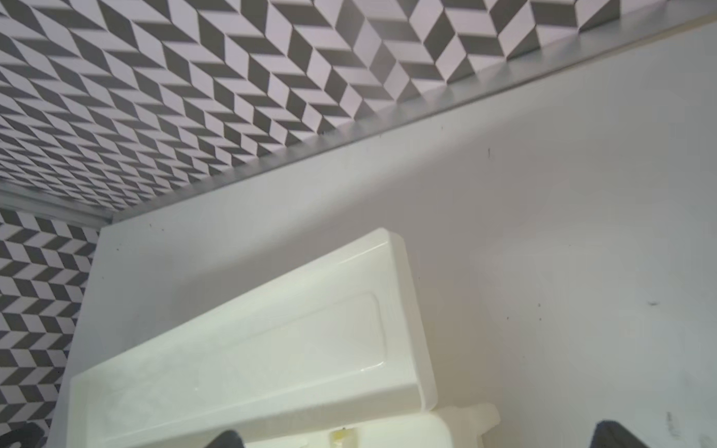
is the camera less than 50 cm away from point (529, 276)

yes

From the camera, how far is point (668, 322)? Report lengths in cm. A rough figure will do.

17 cm

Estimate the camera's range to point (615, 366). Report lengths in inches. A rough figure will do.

7 in

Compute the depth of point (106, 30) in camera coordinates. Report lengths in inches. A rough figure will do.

12 in

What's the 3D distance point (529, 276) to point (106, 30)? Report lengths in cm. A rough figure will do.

38 cm

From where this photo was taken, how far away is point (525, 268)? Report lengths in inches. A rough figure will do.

9 in

